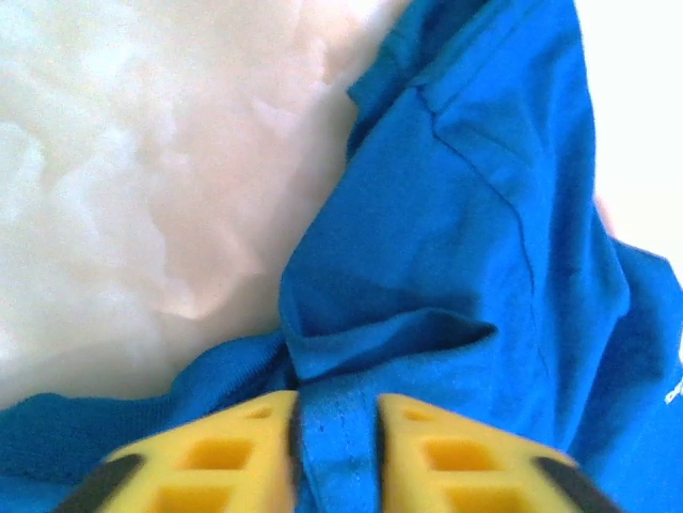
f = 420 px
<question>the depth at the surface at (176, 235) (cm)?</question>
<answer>10.7 centimetres</answer>
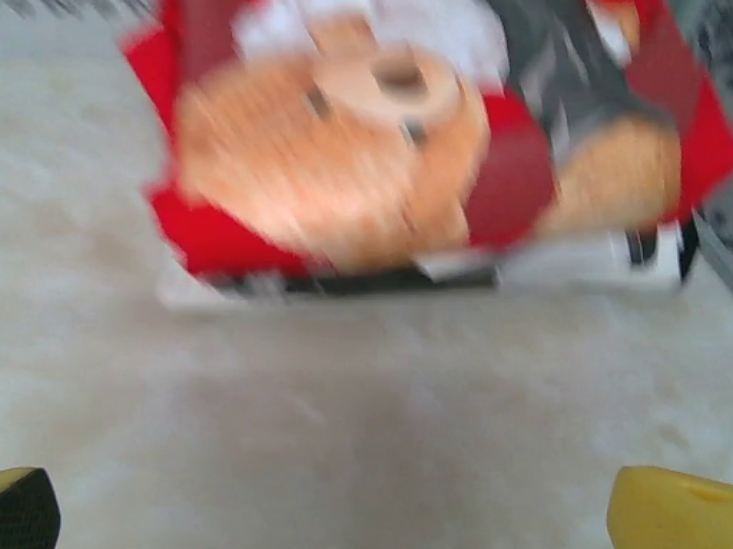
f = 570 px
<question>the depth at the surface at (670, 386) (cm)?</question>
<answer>27.2 centimetres</answer>
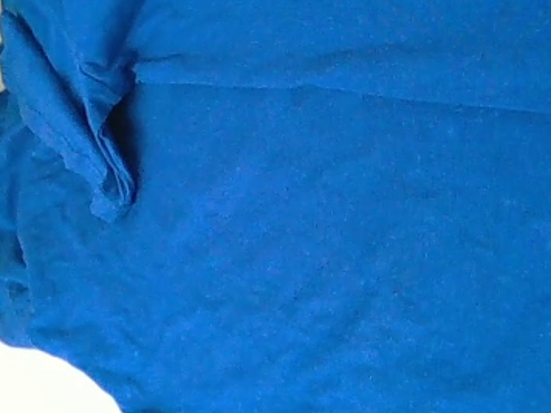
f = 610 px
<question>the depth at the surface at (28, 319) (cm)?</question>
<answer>44.5 centimetres</answer>
